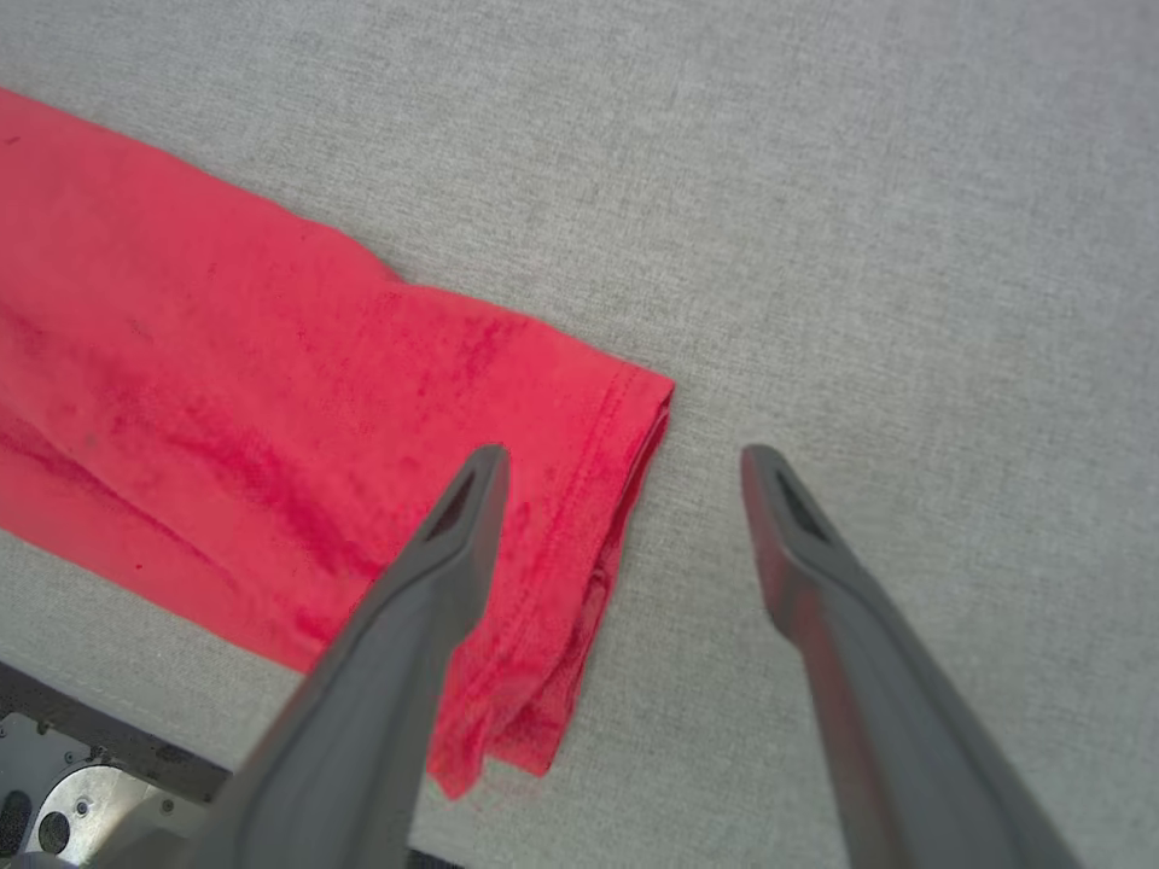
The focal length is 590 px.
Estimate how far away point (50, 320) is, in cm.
19.6
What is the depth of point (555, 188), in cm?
19.7
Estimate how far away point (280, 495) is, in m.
0.187
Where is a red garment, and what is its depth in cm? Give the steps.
Location: (155, 375)
Opposite edges: (114, 580), (281, 209)
Size in pixels = √((281 − 114)² + (580 − 209)²) = 407 px
Real size ≈ 13.6 cm
Depth = focal length × real size / size in pixels = 590 × 13.6 / 407 = 19.7 cm
